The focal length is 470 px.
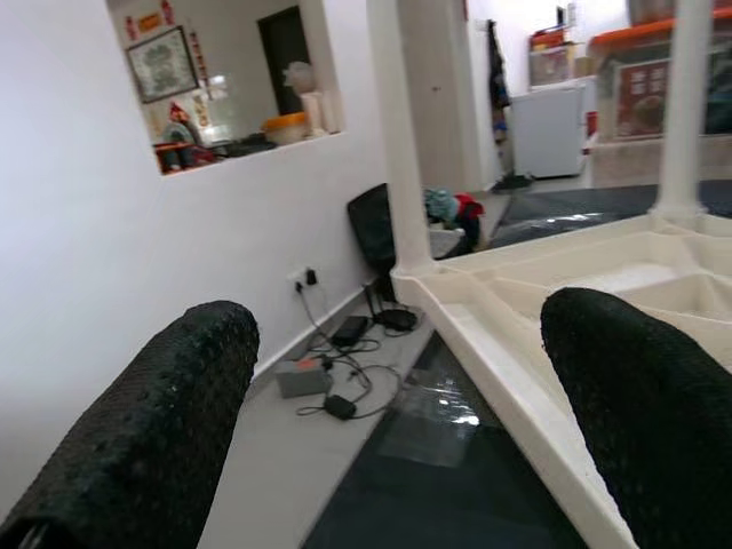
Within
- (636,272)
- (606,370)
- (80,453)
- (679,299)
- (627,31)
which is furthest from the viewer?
(627,31)

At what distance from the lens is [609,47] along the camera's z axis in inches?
44.25

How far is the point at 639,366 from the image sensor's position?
0.07m

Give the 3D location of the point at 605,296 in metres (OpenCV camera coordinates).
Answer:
(0.045, 0.005, 0.089)

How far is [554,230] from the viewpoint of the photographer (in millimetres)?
623

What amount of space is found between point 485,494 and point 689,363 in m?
0.22

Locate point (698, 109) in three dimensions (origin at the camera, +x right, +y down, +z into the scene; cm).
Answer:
(33.4, -16.6, 47.8)

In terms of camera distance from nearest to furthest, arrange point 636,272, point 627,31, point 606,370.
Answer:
point 606,370 < point 636,272 < point 627,31

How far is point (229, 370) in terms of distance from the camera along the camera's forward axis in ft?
0.28

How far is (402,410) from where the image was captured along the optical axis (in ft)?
1.12

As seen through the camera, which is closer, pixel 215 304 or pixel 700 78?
pixel 215 304

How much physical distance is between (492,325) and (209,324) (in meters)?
0.34

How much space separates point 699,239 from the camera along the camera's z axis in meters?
0.48

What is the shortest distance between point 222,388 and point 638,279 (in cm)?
46.1

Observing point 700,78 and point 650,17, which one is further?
point 650,17

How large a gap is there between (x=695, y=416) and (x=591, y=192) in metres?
0.80

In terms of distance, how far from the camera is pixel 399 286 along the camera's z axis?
1.543 feet

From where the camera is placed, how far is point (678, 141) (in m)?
0.49

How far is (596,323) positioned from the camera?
0.08 metres

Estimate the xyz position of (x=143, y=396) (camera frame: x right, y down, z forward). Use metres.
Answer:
(-0.031, 0.017, 0.063)

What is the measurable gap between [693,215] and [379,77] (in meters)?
0.37

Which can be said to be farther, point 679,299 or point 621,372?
point 679,299
